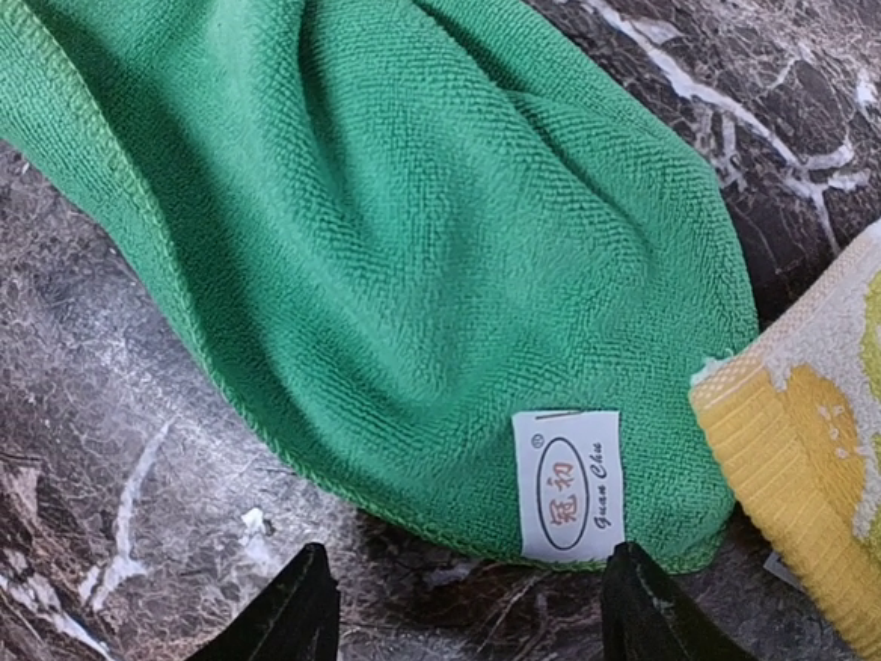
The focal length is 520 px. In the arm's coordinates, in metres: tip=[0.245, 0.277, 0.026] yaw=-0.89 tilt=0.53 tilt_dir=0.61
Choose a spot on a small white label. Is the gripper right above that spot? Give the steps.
Small white label: at (567, 450)
Going straight down, the gripper lands at: (468, 546)
Gap right in the image: about 0.023 m
Gap up in the image: about 0.022 m
Image right, in the arm's axes = (cos(yaw), sin(yaw)) = (cos(-0.89), sin(-0.89)) = (0.629, -0.777)
Image up, in the arm's axes = (-sin(yaw), cos(yaw)) = (0.777, 0.629)
Move = gap right * image right + gap up * image up = 0.023 * (0.629, -0.777) + 0.022 * (0.777, 0.629) = (0.032, -0.004) m
Goal = tip + move = (0.245, 0.277) + (0.032, -0.004) = (0.277, 0.273) m
Length of the move = sqrt(0.032^2 + (-0.004)^2) = 0.032 m
Lined up (within 0.02 m)? 0.032 >= 0.02, so no
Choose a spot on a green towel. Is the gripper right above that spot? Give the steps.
Green towel: at (411, 228)
Going straight down, the gripper lands at: (468, 546)
Gap right in the image: about -0.011 m
Gap up in the image: about 0.068 m
Image right, in the arm's axes = (cos(yaw), sin(yaw)) = (cos(-0.89), sin(-0.89)) = (0.629, -0.777)
Image up, in the arm's axes = (-sin(yaw), cos(yaw)) = (0.777, 0.629)
Move = gap right * image right + gap up * image up = -0.011 * (0.629, -0.777) + 0.068 * (0.777, 0.629) = (0.046, 0.051) m
Goal = tip + move = (0.245, 0.277) + (0.046, 0.051) = (0.291, 0.328) m
Length of the move = sqrt(0.046^2 + 0.051^2) = 0.069 m
Lined up (within 0.02 m)? 0.069 >= 0.02, so no
